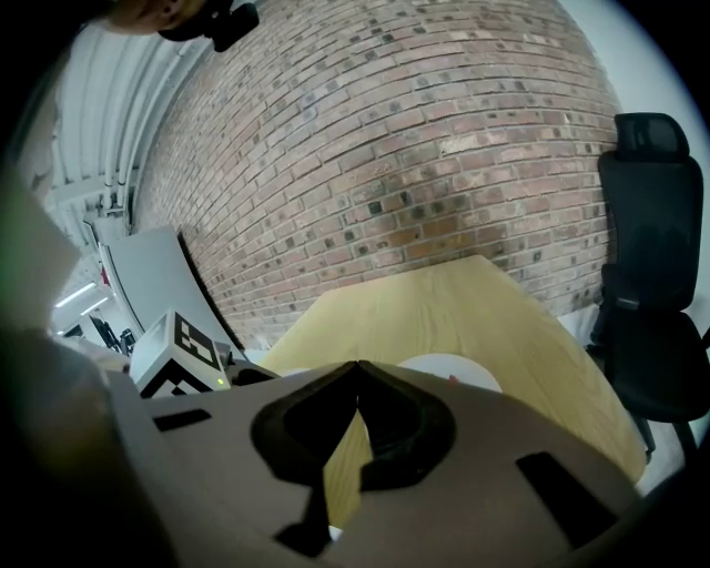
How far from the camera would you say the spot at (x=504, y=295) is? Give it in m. 0.266
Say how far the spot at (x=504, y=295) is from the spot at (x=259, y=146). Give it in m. 0.942
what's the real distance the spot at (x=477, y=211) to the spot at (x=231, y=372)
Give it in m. 0.689
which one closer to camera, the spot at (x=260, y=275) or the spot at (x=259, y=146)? spot at (x=259, y=146)
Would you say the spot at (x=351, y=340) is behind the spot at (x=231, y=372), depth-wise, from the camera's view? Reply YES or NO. YES
